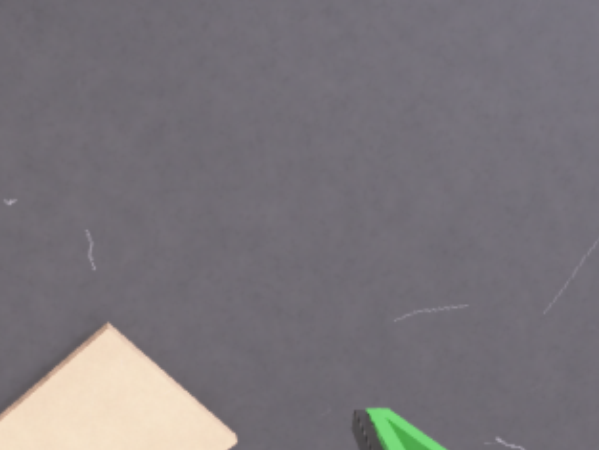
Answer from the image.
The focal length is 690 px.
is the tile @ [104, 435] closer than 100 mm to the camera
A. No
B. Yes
A

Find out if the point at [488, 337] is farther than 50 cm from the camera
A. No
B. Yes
A

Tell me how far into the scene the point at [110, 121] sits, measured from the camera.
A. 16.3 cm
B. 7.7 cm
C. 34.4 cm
A

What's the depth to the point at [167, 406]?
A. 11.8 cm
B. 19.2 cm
B

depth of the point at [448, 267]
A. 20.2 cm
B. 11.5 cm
A

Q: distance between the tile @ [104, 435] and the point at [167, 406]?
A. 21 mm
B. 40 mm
A

